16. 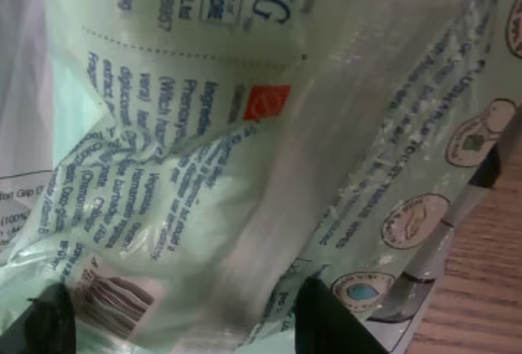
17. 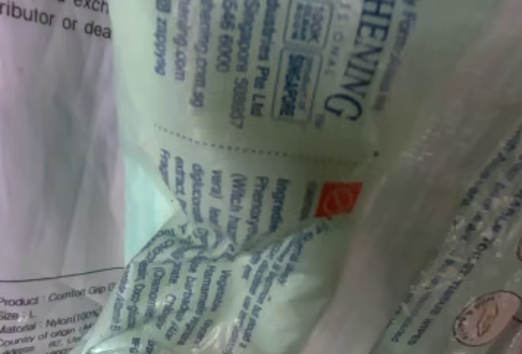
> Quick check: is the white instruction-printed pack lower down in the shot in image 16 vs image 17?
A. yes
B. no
B
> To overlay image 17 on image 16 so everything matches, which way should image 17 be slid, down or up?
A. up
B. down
A
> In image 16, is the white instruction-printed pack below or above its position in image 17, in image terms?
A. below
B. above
B
